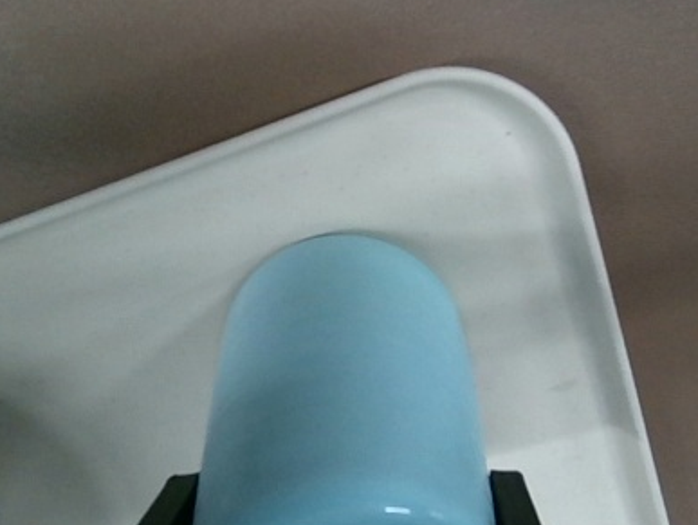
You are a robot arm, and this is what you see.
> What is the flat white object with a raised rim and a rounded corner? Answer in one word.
Tray
> depth from camera for pixel x=688, y=349
(in inches) A rough figure will do. Digits only.
8
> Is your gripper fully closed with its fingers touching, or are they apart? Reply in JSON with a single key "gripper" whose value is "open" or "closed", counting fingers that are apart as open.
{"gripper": "open"}
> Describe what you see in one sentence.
A smooth, light blue rounded object sits between two black gripper fingers over a white tray with a raised rim, which rests on a brown surface.
